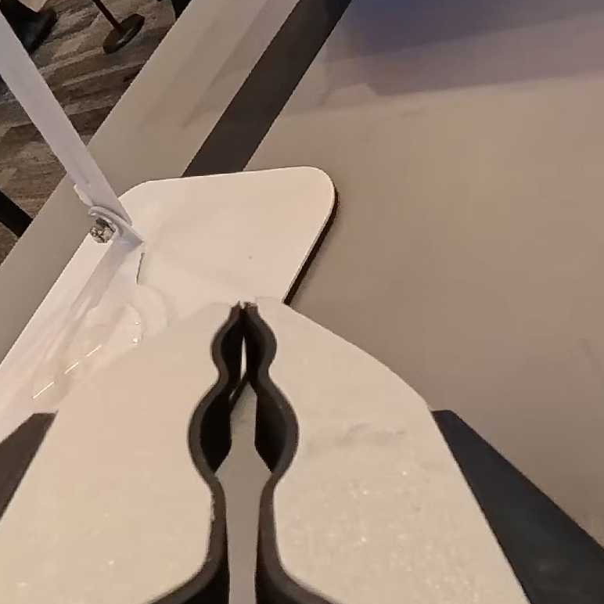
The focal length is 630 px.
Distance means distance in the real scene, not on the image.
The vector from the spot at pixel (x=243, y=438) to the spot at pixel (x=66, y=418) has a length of 12.5 centimeters.
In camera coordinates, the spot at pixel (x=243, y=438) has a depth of 20.9 centimeters.
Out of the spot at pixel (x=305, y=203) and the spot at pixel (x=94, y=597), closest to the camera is the spot at pixel (x=94, y=597).
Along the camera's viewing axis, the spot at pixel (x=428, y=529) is 7.5 centimeters out.
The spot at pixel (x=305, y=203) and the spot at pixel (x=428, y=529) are 20.0 centimeters apart.
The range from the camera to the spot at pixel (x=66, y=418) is 8.8 centimeters.
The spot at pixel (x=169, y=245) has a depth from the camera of 30.1 centimeters.
